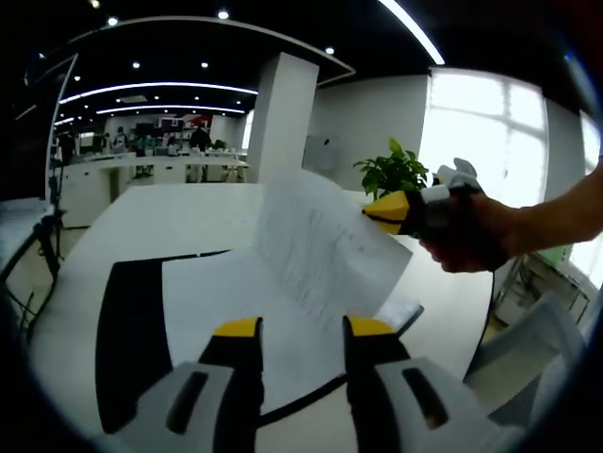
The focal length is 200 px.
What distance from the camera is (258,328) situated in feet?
0.298

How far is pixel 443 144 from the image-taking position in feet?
6.185

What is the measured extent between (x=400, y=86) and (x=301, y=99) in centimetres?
157.6

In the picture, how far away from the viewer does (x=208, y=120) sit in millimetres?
5457

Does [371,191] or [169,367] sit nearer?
[169,367]

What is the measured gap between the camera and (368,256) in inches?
7.75

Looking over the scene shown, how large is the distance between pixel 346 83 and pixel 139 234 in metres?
4.010

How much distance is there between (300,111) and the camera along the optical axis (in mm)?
2741

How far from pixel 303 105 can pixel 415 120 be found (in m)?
1.698

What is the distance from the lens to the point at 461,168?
19.8 centimetres

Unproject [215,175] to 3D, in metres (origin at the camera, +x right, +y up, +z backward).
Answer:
(-2.162, 1.250, -4.420)

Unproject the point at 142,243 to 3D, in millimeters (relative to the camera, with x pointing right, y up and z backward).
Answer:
(-354, -37, -330)

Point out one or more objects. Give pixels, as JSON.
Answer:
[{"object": "raised page", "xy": [317, 256]}]

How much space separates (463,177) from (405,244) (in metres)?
0.454

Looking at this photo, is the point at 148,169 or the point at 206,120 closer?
the point at 148,169

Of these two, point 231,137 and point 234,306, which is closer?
point 234,306

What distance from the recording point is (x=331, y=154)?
3.272m

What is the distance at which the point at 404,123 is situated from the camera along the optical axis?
226.5 centimetres
